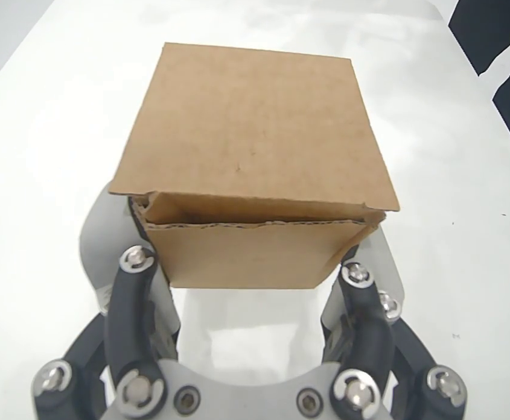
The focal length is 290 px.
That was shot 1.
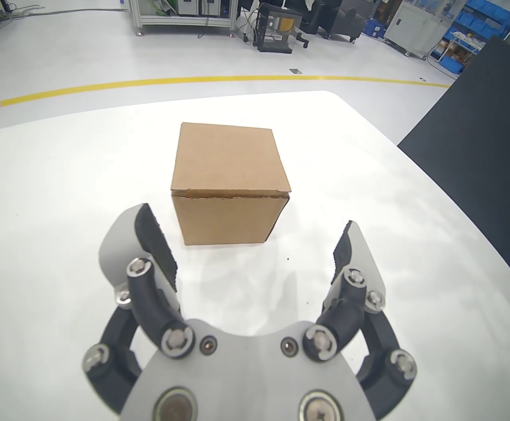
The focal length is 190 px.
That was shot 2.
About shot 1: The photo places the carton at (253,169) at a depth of 83 mm.
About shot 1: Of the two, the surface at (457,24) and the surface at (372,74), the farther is the surface at (457,24).
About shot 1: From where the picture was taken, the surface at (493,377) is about 193 mm away.
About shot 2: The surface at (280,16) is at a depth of 2135 mm.
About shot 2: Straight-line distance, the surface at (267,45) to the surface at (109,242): 3154 mm.
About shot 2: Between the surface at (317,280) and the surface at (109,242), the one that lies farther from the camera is the surface at (317,280).
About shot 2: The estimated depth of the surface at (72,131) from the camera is 248 mm.
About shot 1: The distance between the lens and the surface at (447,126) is 306 mm.
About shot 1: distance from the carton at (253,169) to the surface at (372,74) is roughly 332 mm
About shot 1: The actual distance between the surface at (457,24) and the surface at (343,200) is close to 891 mm.
